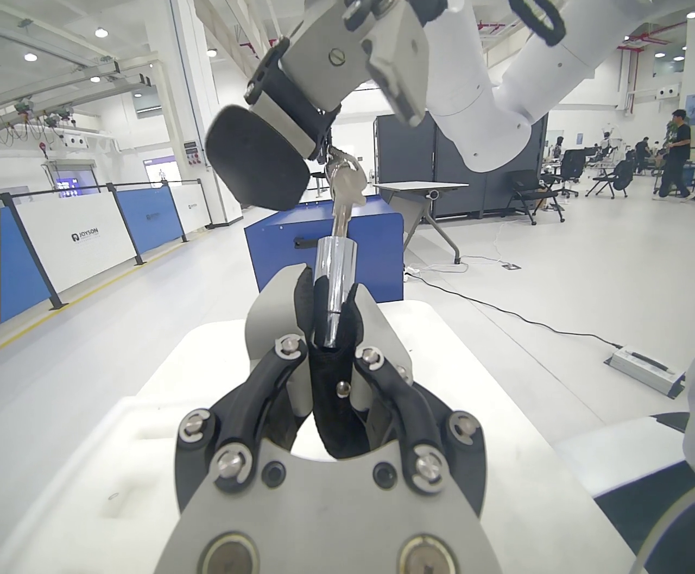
What is the depth value of pixel (536, 329)? [meters] Number only.
1.47
Which sits in front relative to the camera, pixel (119, 265) or pixel (218, 306)?
pixel (218, 306)
Straight-line distance, pixel (496, 432) to pixel (119, 265)? [meters] Number only.
4.83
